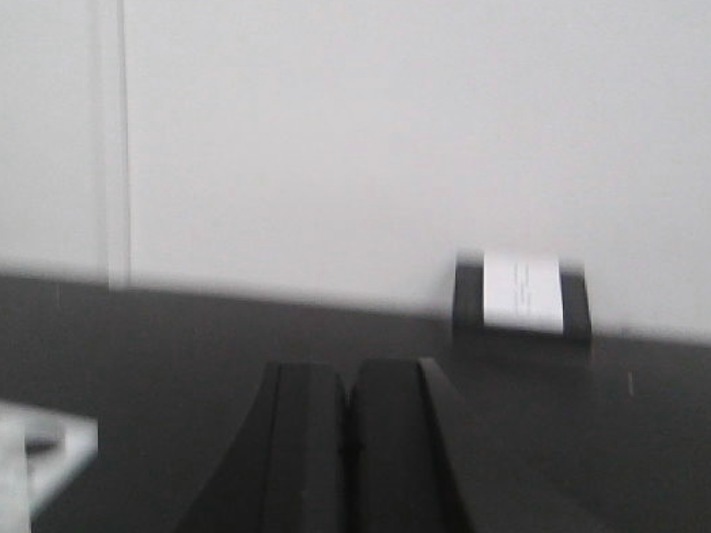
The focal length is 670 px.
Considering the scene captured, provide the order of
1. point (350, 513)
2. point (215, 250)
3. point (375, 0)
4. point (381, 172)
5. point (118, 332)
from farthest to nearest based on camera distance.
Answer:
point (215, 250) → point (381, 172) → point (375, 0) → point (118, 332) → point (350, 513)

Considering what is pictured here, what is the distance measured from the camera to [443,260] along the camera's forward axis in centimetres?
81.9

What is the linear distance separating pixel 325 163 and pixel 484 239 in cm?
21.2

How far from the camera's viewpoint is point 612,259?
0.788 metres

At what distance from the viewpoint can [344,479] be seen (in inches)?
3.34

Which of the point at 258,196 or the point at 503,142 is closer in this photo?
the point at 503,142

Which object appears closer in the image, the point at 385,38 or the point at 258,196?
the point at 385,38

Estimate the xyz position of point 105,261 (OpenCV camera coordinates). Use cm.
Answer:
(-32.8, -0.6, 87.9)

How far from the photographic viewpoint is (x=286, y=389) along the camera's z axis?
0.105m

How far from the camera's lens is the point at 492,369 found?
651mm

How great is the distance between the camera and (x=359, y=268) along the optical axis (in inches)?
33.00

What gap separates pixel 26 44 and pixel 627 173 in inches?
28.96

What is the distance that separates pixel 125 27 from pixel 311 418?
813mm

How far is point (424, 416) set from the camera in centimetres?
9.9

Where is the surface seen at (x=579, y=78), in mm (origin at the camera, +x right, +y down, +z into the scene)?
(248, -209, 741)

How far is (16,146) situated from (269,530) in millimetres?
911

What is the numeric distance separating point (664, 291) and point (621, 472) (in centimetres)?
35.5

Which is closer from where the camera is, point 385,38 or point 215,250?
point 385,38

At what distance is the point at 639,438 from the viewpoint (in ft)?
1.782

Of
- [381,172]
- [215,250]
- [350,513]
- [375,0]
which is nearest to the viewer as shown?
[350,513]

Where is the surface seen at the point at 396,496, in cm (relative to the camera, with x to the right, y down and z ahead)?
(0.5, 2.7, 8.2)

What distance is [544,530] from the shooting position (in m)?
0.071

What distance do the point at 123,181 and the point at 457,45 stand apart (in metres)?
0.446
